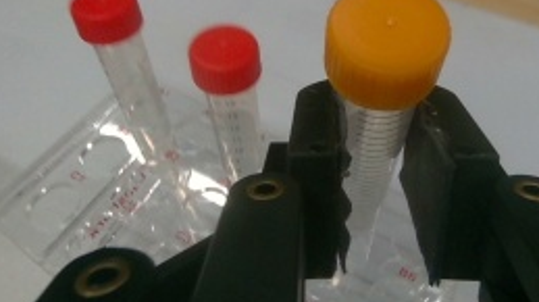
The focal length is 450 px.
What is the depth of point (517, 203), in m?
0.067
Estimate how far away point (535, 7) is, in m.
0.394
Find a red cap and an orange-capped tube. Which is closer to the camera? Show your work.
Red cap: pixel (223, 48), depth ≈ 13.3 cm
Orange-capped tube: pixel (388, 28), depth ≈ 6.1 cm
Comparison: 6.1 < 13.3
Closer: orange-capped tube
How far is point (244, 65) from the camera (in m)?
0.130
